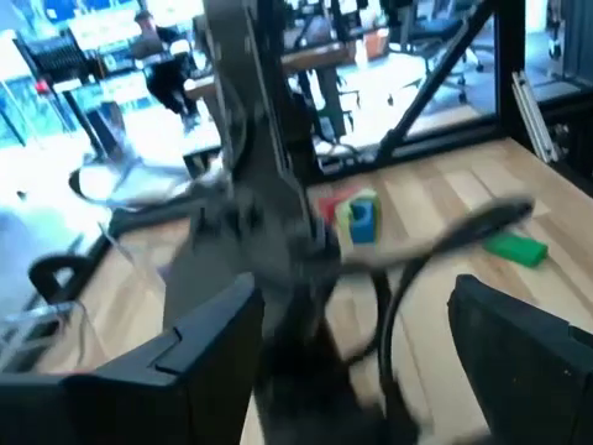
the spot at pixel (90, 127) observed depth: 392.7 cm
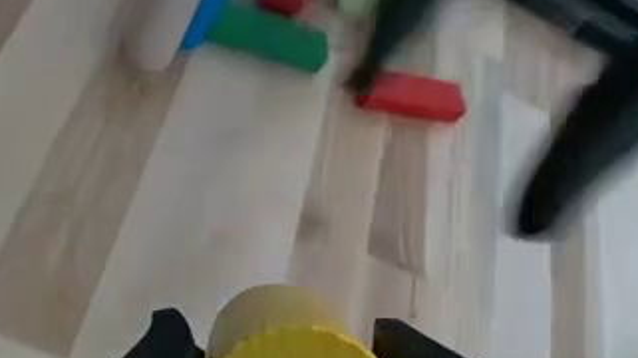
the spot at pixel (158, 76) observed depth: 35.5 cm
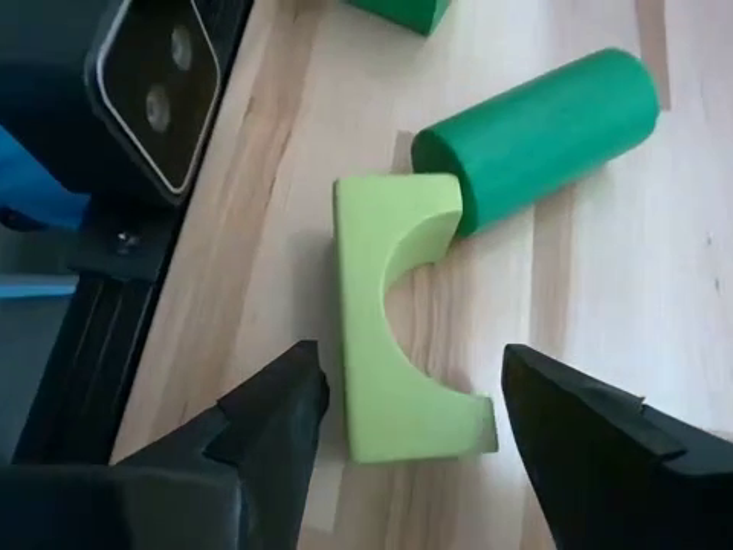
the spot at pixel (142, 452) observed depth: 6.1 cm
